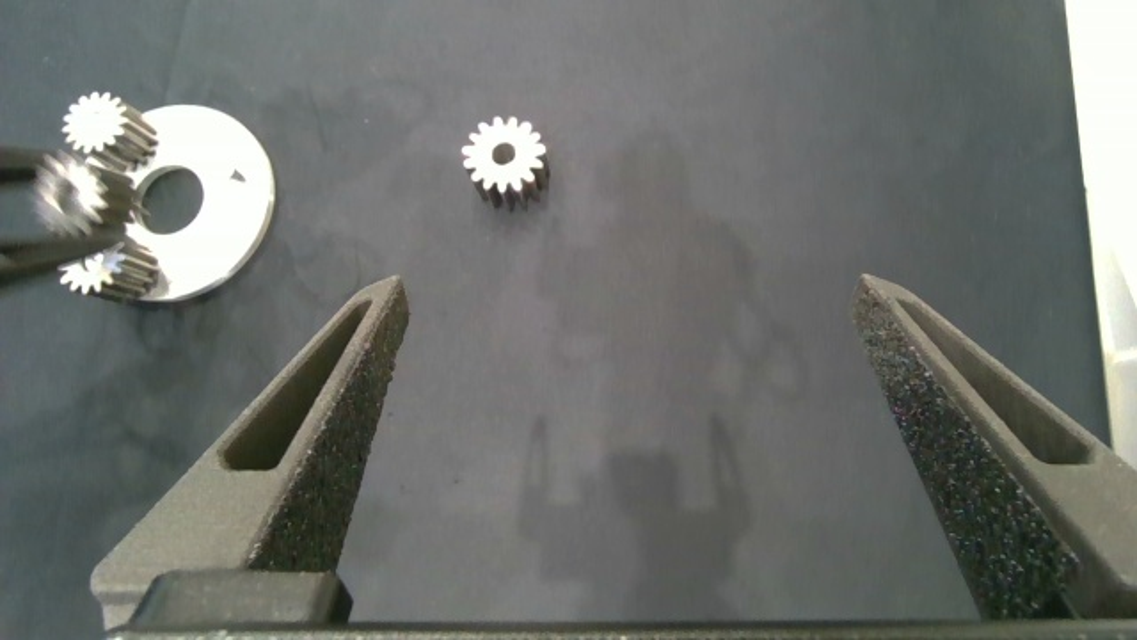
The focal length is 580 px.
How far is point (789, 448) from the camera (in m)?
0.338
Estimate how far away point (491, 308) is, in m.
0.365
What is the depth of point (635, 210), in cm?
37.2
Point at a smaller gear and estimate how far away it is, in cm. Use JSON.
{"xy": [112, 274], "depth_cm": 35.1}
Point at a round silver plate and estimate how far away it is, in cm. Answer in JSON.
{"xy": [206, 144], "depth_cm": 39.4}
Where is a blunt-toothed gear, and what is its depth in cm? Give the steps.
Location: (507, 162)
Edge pixels: (500, 117), (511, 209)
Size in the image = sqrt((511 - 500)^2 + (209 - 117)^2) = 93 px
Real size ≈ 5.6 cm
Depth = focal length * real size / size in the image = 580 * 5.6 / 93 = 34.9 cm
